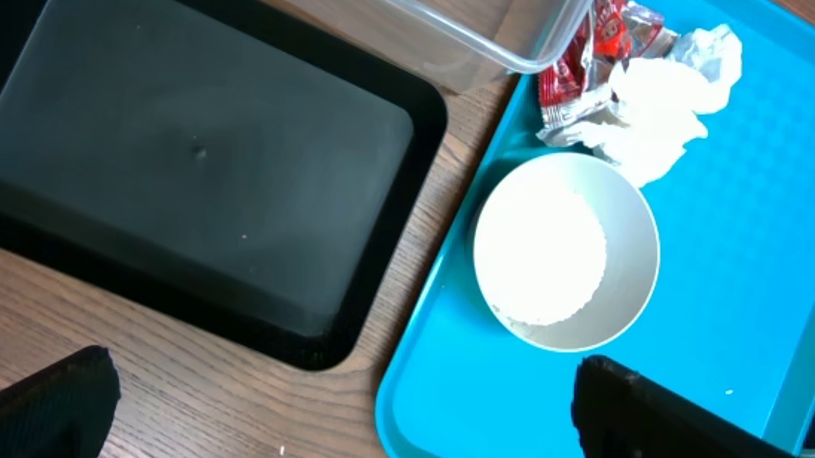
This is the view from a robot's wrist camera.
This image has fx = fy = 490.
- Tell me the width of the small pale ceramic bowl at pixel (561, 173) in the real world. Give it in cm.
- 11.8 centimeters.
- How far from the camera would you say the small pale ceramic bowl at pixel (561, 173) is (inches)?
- 12.5 inches.
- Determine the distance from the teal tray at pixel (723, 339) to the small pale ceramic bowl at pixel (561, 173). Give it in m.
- 0.186 meters.
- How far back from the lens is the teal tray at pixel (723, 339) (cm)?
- 35.4 centimeters.
